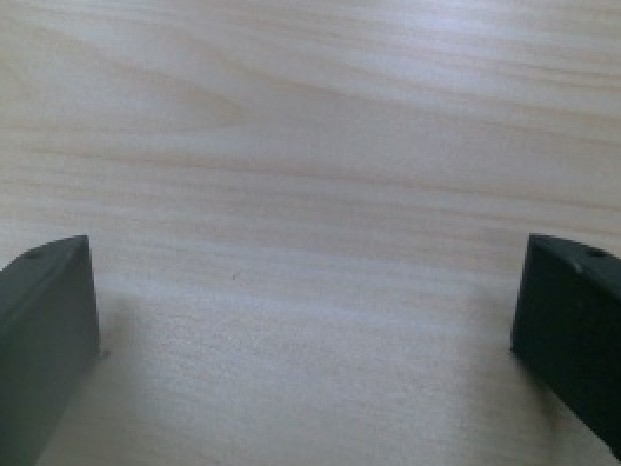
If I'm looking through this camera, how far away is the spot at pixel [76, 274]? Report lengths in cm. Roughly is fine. 8 cm
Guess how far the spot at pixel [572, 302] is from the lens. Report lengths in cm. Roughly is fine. 8 cm
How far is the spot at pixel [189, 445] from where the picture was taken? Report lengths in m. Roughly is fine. 0.09 m
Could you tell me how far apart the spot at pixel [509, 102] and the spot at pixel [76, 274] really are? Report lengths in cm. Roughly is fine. 11 cm
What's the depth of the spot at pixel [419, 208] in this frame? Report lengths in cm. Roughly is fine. 12 cm
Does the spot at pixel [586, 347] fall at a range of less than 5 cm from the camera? no
